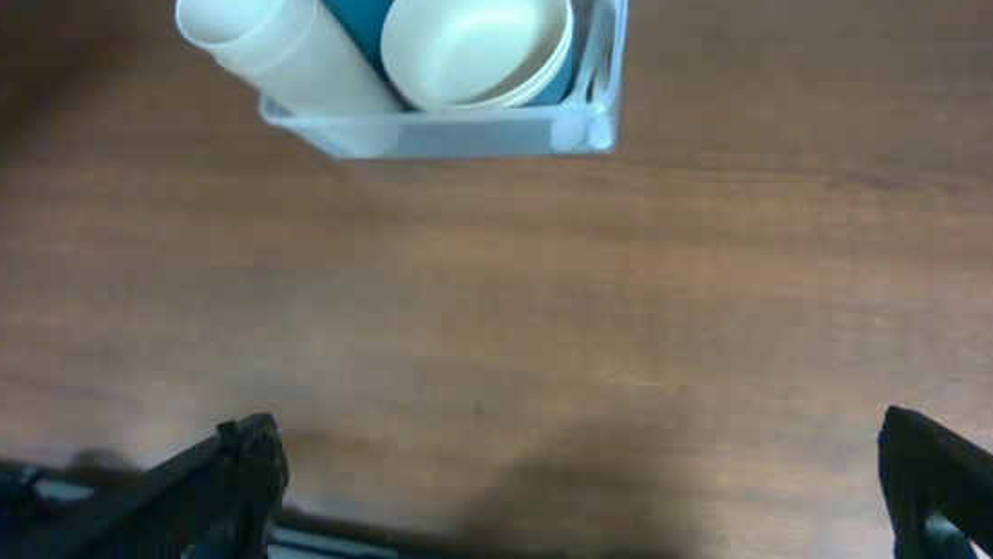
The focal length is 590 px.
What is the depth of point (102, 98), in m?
0.695
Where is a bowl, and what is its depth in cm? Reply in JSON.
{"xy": [474, 26], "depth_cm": 56.9}
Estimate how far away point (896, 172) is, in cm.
48.3
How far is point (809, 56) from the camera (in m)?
0.534
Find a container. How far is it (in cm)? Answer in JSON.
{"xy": [445, 136], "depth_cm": 51.5}
